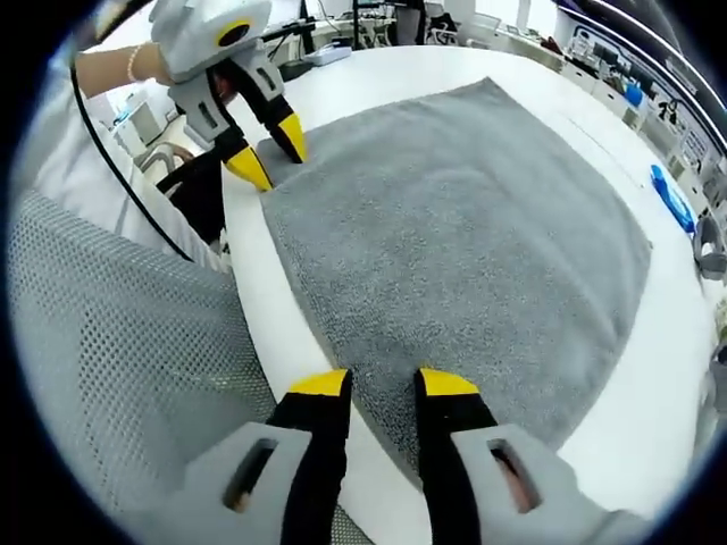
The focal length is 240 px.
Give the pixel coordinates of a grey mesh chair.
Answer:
(125, 363)

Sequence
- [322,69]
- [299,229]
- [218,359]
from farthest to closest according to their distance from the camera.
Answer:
[322,69] > [299,229] > [218,359]

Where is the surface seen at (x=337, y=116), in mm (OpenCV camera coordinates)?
(-47, -178, 248)

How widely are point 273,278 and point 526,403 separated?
182 mm

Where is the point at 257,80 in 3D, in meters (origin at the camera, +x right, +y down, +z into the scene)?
(-0.102, -0.158, 0.140)

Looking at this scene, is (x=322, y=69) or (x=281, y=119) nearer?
(x=281, y=119)

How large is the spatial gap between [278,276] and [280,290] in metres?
0.010

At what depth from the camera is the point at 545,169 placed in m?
0.198

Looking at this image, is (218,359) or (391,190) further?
(391,190)

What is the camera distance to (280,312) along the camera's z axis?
141 millimetres

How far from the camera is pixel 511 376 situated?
115 millimetres

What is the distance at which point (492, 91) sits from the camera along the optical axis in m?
0.282

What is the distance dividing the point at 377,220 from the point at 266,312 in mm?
99

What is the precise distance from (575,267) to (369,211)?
17.2cm

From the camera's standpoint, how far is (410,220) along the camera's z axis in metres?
0.167

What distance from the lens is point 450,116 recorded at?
242 mm

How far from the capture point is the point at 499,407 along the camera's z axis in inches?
4.23

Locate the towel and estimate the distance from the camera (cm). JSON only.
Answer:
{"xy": [466, 239], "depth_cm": 15.9}

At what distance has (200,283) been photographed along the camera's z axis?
0.429 feet
